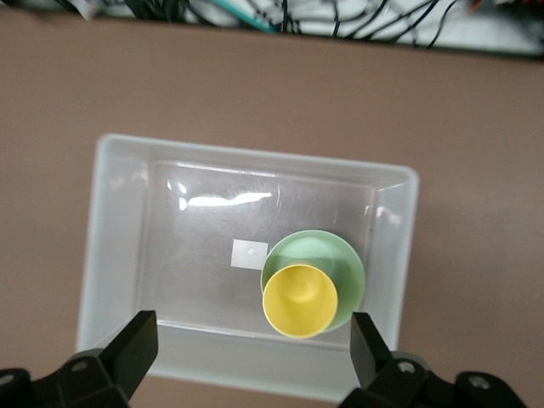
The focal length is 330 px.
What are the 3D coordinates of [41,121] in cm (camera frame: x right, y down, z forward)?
(-30.9, -11.4, 43.2)

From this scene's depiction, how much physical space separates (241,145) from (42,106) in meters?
0.270

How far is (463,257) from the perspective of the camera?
1.367ft

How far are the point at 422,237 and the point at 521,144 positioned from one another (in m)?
0.169

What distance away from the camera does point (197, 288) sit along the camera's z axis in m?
0.432

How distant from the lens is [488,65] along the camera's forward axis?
0.408 meters

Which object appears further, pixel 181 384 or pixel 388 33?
pixel 181 384

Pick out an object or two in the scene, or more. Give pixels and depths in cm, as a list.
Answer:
- bowl (344, 263): 40.5 cm
- white label (250, 253): 42.8 cm
- cup (299, 299): 37.4 cm

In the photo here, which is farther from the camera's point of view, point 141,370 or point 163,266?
point 163,266

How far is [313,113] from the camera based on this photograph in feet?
1.373

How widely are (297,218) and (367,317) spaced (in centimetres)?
28.3

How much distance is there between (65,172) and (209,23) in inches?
10.73

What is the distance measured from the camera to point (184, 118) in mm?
425

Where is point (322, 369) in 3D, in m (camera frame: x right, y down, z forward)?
(0.055, 0.186, 0.377)

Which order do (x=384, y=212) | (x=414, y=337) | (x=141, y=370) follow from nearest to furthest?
(x=141, y=370), (x=384, y=212), (x=414, y=337)

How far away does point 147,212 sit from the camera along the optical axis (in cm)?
43.0

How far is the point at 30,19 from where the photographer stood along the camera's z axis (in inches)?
16.90

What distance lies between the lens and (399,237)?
1.101 feet
